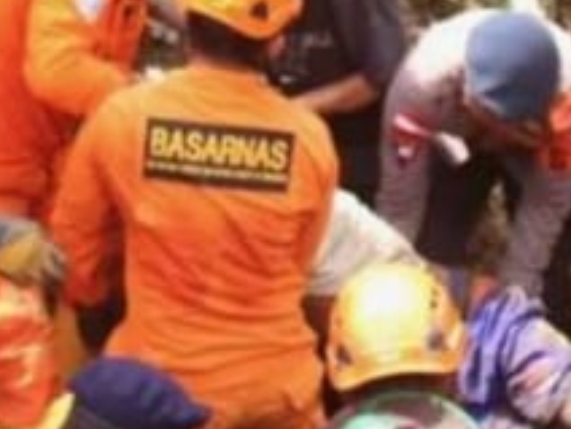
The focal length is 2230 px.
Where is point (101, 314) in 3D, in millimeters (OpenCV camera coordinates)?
(-480, 259, 5841)

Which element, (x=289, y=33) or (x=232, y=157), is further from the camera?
(x=289, y=33)

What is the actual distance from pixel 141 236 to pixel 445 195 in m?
1.42

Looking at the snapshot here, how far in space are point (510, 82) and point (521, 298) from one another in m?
0.61

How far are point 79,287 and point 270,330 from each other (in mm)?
535

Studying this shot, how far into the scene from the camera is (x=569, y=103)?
605 cm

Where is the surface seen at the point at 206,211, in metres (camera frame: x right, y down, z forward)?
(-0.19, -0.01, 5.23)

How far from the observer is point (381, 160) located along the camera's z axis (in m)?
6.34

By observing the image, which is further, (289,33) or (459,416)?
(289,33)

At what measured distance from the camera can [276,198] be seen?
17.2 feet

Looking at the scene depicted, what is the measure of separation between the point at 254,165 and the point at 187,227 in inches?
8.5

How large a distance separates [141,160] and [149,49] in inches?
69.6

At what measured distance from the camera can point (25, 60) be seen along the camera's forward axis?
560 cm

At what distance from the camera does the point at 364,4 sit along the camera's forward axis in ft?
20.1

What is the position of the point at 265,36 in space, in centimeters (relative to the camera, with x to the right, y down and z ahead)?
(-5, -42, 525)

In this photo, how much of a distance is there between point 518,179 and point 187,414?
1900 millimetres

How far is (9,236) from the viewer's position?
5.30 metres

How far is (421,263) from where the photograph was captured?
5921 mm

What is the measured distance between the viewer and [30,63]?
552 cm

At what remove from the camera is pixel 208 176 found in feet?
17.1
